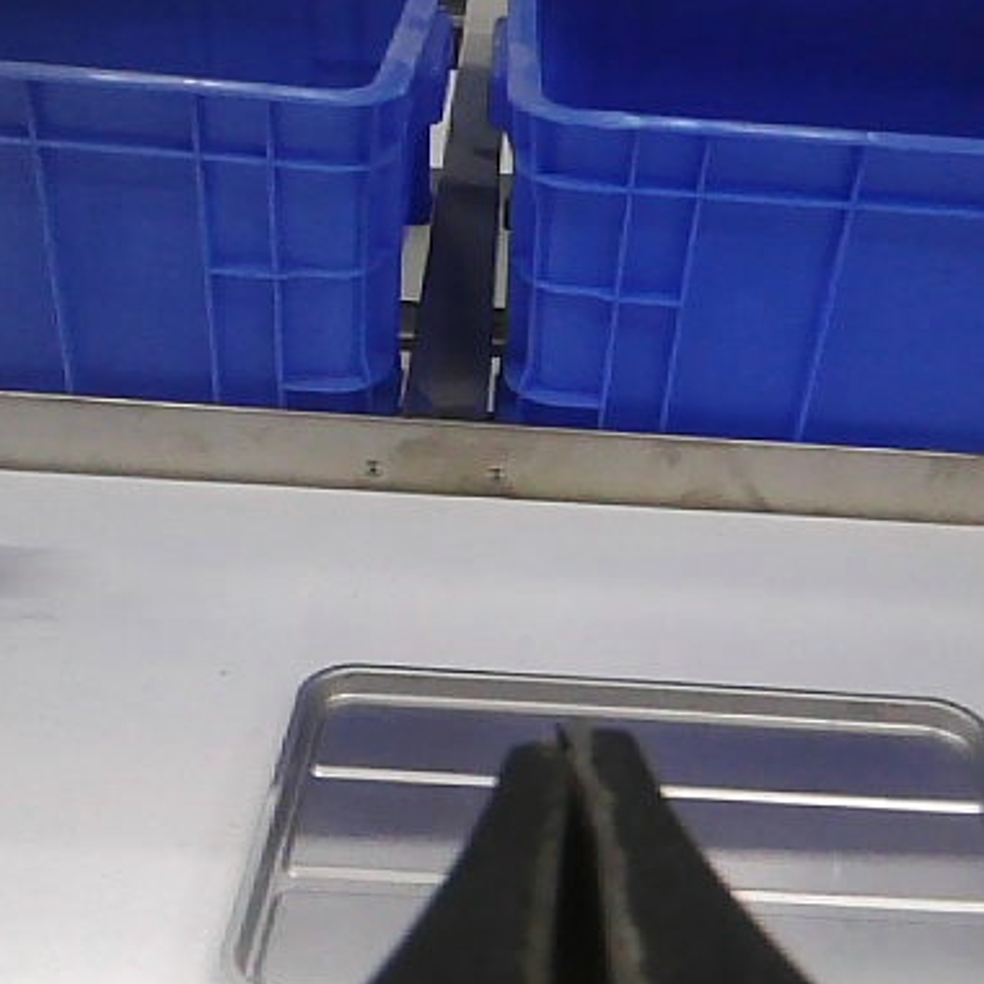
Question: How far to the left or right of where the gripper is pointing is the tray at pixel (871, 827)?
a. 9.7 centimetres right
b. 9.7 centimetres left
Answer: a

Question: How far in front of the tool tip does the tray at pixel (871, 827) sit along the tool axis, ignoring sideways offset?
a. 44.0 centimetres
b. 24.5 centimetres
Answer: b

